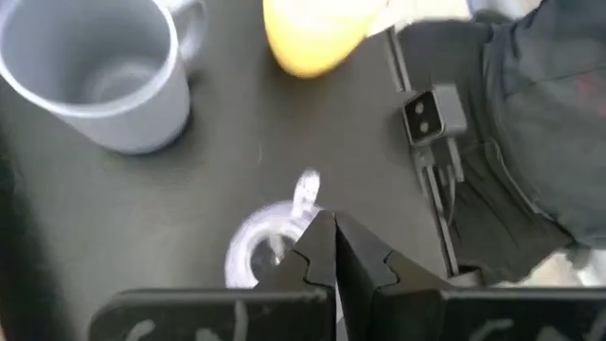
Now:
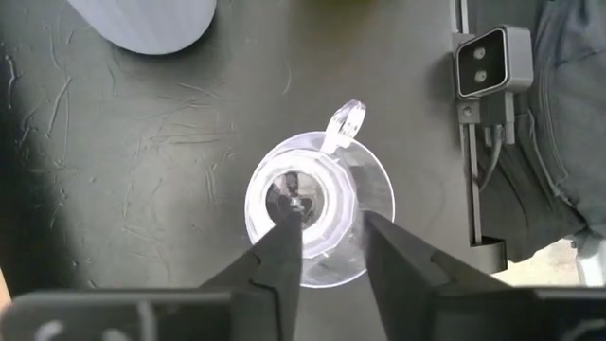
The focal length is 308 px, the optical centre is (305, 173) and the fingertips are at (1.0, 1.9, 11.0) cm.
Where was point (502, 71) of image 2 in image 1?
[439, 122]
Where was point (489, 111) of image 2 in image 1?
[439, 153]
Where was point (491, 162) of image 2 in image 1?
[451, 198]
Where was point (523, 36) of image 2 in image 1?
[450, 92]
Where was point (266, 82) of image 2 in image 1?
[240, 158]
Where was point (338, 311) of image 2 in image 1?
out of view
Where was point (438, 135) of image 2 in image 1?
[403, 180]
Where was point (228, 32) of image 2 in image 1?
[204, 119]
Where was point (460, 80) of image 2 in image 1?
[410, 132]
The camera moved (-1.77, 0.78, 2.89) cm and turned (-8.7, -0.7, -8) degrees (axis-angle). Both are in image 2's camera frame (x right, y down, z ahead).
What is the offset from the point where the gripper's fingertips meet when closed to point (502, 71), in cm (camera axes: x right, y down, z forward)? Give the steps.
Same point in image 1: (439, 122)
Lens distortion: small
Without the rotation = (439, 122) rotated by (8.7, 0.7, 8) degrees = (457, 93)
Shift in x = 457 − 502 = -45 px
Pixels from centre = 457 − 305 = 152 px
Depth = (focal length × move right − pixels from centre × move ahead) ÷ shift = (308 × (-1.77) − 152 × 2.89) ÷ (-45) = (-545.16 − 439.28) ÷ (-45) = -984.44 ÷ (-45) = 21.9 cm
Right of the camera ≈ 14.2 cm
Down from the camera ≈ -7.4 cm
Offset = (right, down, depth) − fingertips = (14.2, -7.4, 21.9) − (1.0, 1.9, 11.0) = (13.2, -9.3, 10.9) cm
If I closed now, would that point be between the fingertips? no
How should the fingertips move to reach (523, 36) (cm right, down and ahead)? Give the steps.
Same point in image 1: (450, 92)
Lens distortion: small
Without the rotation = (450, 92) rotated by (8.7, 0.7, 8) degrees = (476, 62)
Shift in x = 476 − 523 = -47 px
Pixels from centre = 476 − 305 = 171 px
Depth = (focal length × move right − pixels from centre × move ahead) ÷ shift = (308 × (-1.77) − 171 × 2.89) ÷ (-47) = (-545.16 − 494.19) ÷ (-47) = -1039.35 ÷ (-47) = 22.1 cm
Right of the camera ≈ 15.9 cm
Down from the camera ≈ -10.0 cm
Offset = (right, down, depth) − fingertips = (15.9, -10.0, 22.1) − (1.0, 1.9, 11.0) = (14.9, -11.9, 11.1) cm
If I closed now, would that point be between the fingertips? no
